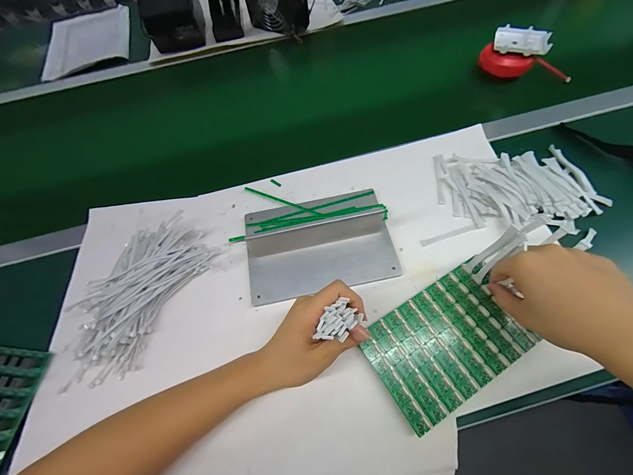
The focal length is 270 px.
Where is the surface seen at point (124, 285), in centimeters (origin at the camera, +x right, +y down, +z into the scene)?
(-24.7, 6.2, 34.4)

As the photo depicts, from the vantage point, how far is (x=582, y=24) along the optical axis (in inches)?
43.31

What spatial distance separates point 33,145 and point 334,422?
0.868 m

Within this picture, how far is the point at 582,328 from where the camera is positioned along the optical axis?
0.677ft

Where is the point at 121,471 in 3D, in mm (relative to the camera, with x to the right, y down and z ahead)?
(-173, 208, 236)

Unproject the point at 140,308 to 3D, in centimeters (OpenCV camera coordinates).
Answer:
(-22.1, 8.9, 33.4)

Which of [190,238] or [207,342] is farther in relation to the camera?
[190,238]

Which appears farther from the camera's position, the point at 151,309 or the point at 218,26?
the point at 218,26

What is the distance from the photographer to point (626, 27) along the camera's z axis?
1.035 metres

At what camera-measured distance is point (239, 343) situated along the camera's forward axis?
0.333 metres

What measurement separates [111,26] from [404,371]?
1072 millimetres

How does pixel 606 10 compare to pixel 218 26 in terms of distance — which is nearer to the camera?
pixel 218 26

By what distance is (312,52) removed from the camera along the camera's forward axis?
0.711 m

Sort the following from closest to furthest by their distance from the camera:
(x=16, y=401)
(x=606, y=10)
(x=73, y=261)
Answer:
(x=16, y=401) → (x=73, y=261) → (x=606, y=10)

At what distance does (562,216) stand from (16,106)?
1.033 metres

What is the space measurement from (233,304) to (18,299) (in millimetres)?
314

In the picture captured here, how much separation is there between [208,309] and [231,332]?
1.77 inches

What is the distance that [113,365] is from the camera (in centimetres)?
32.3

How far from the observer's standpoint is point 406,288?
350mm

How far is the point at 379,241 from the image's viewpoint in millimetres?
366

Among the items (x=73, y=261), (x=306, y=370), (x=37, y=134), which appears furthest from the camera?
(x=37, y=134)

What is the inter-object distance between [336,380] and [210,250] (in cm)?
23.9

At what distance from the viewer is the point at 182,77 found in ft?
2.158
